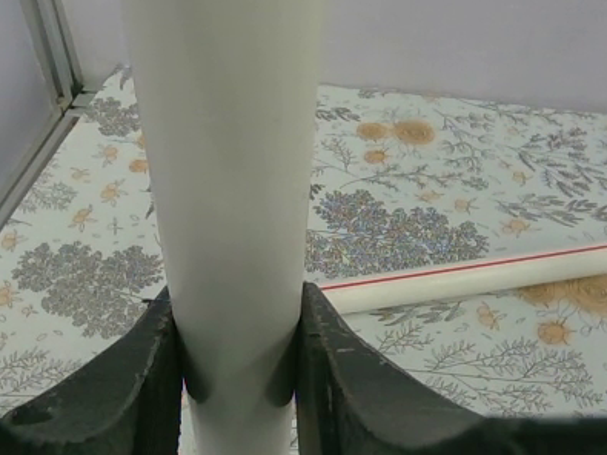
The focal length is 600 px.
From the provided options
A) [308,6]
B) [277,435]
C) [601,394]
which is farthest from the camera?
[601,394]

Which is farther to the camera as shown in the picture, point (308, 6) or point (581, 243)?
point (581, 243)

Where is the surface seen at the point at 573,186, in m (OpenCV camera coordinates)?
(0.236, -0.036, 0.547)

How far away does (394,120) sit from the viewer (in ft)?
1.994

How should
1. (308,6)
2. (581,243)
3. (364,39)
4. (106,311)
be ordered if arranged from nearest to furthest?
(308,6) < (106,311) < (581,243) < (364,39)

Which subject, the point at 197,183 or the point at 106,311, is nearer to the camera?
the point at 197,183

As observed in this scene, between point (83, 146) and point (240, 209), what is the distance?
532mm

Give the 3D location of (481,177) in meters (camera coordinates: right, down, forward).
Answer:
(0.158, -0.045, 0.552)

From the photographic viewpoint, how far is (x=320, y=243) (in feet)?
1.608

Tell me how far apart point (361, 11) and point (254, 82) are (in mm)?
559

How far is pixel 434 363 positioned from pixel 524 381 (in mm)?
59

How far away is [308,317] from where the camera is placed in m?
0.117

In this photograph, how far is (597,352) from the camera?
42.8cm

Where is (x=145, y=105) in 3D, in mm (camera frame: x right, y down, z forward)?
(-21, -16, 77)

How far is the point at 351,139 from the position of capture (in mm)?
586

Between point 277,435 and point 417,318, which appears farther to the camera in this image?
point 417,318

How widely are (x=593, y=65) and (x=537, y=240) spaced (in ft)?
0.702

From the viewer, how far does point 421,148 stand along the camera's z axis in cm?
57.9

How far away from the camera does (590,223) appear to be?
1.690 feet

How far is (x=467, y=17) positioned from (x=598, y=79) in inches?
5.69

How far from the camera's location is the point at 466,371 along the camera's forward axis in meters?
0.415

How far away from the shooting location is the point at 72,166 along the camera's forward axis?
21.59 inches
